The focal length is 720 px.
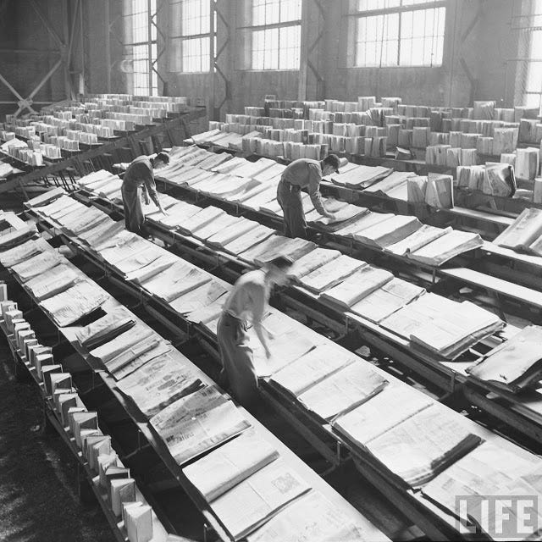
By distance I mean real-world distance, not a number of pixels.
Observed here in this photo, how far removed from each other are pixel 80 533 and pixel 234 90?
53.4ft

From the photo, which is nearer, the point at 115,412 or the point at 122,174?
the point at 115,412

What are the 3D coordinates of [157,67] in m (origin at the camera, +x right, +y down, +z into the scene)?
(-3.80, -6.84, 24.27)

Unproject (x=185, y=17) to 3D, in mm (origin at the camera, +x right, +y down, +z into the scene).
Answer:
(-2702, -7974, 22719)

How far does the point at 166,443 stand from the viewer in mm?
5984

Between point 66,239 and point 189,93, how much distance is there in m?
10.9

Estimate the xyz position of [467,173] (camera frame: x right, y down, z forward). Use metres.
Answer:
(2.47, -1.23, 9.07)

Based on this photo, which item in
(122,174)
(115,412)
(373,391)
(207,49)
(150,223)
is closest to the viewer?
(373,391)

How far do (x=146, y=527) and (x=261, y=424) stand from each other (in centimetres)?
150

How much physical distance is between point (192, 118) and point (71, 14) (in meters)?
13.4

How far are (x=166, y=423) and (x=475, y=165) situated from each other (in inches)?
223

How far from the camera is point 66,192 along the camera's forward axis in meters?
16.4

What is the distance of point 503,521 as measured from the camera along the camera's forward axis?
172 inches

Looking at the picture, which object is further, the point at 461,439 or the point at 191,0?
the point at 191,0

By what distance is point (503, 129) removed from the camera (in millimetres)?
9891

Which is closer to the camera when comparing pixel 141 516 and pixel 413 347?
pixel 141 516

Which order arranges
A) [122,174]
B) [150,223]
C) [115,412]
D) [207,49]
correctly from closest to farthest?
[115,412]
[150,223]
[122,174]
[207,49]

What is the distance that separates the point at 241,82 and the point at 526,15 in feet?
30.4

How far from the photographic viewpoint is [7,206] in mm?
18641

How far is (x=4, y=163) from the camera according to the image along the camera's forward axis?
18.7m

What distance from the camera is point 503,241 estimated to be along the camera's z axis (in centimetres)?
783

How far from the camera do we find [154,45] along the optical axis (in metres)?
24.5

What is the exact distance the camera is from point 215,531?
4.99m
